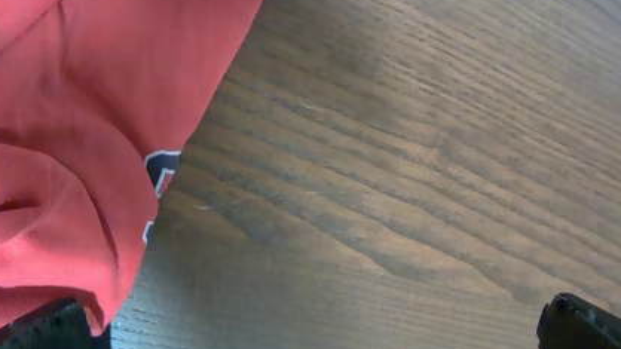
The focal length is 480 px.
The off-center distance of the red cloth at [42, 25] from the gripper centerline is 9.0 cm left.
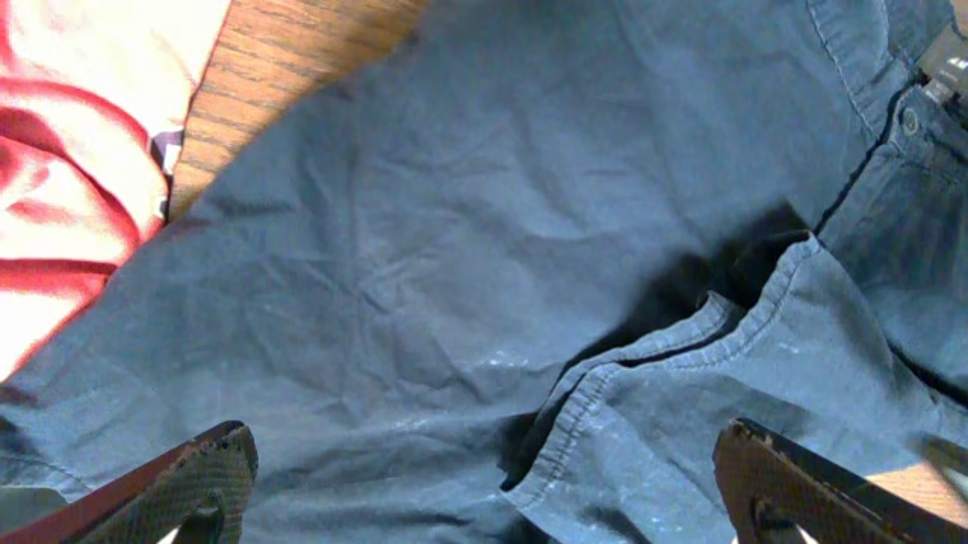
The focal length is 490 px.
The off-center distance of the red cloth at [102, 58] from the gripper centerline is 15.2 cm left.
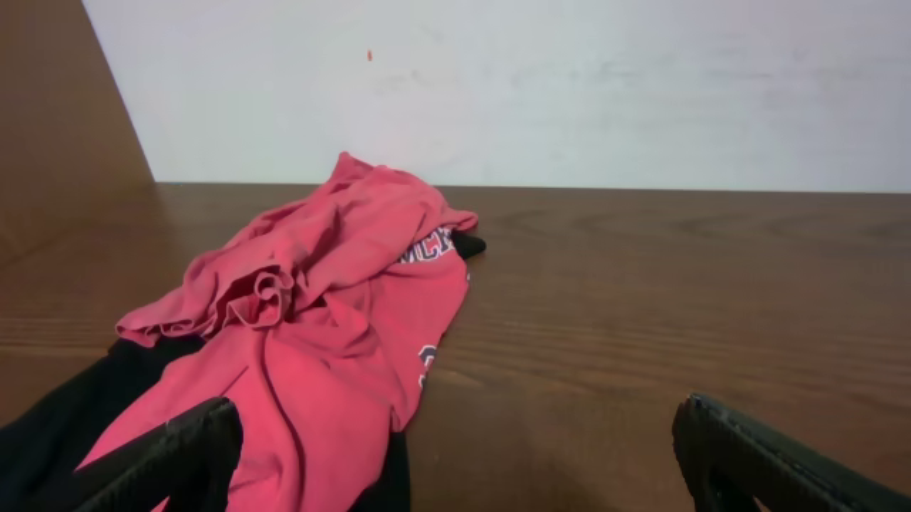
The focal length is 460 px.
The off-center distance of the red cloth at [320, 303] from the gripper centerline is 9.6 cm left.
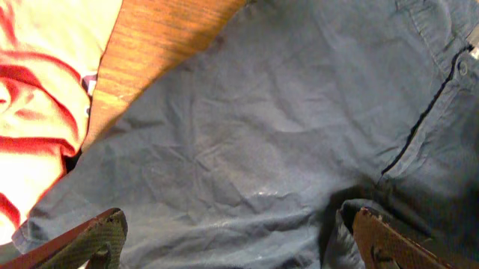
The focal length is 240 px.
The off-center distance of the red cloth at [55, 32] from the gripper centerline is 15.0 cm left.
